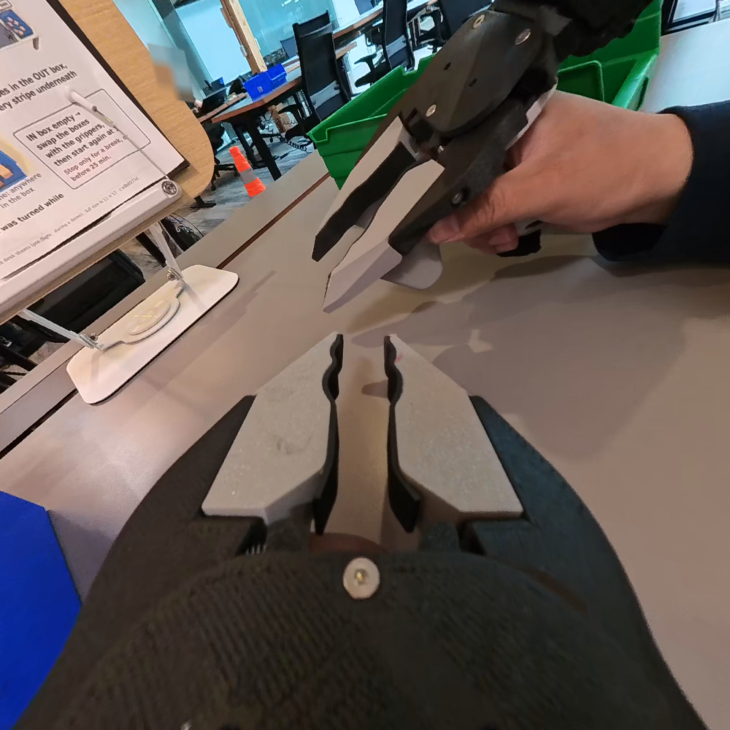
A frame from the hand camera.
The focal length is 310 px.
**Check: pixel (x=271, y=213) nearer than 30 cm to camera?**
no

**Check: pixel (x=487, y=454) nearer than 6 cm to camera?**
no

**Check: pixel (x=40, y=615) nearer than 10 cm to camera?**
no

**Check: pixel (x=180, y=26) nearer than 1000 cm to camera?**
yes

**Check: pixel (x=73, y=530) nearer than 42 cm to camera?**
yes

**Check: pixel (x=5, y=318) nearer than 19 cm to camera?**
no

